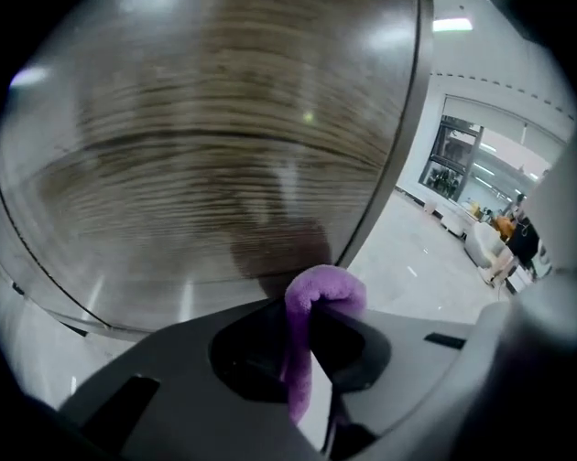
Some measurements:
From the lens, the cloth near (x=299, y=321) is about 8 cm away.
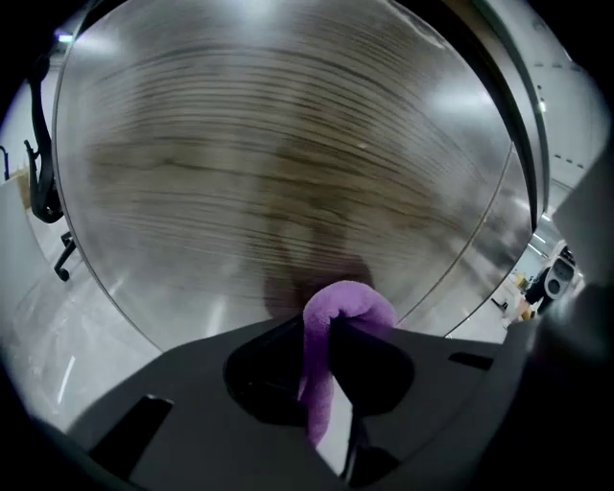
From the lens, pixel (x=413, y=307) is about 13 cm away.
